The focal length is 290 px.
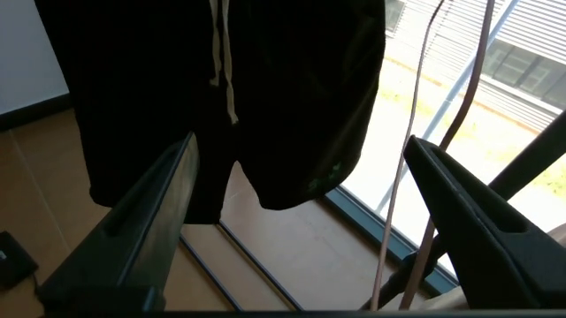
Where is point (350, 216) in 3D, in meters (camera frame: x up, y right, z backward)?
(-0.248, 0.303, -1.255)

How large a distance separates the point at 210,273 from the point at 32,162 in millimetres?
1134

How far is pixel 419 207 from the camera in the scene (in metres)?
1.149

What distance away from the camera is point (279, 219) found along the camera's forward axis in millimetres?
1240

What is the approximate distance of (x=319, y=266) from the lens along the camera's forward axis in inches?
44.23

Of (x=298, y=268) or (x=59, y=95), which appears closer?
(x=298, y=268)

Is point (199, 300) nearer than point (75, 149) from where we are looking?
Yes

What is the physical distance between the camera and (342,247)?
117.9 centimetres

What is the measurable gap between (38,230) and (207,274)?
30.22 inches

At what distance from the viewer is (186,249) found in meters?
1.145

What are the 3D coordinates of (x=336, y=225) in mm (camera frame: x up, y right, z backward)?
(-284, 238, -1243)

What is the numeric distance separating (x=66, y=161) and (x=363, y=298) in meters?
1.549

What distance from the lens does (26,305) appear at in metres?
0.999

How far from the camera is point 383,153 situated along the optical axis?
1199 millimetres

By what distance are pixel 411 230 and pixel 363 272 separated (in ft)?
0.952

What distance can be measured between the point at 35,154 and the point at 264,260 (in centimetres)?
132.9

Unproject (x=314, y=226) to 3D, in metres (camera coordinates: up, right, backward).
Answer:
(-0.285, 0.141, -1.231)

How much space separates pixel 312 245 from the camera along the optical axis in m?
1.178

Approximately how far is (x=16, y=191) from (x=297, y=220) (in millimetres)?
1308

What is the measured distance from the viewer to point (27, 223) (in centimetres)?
121.0
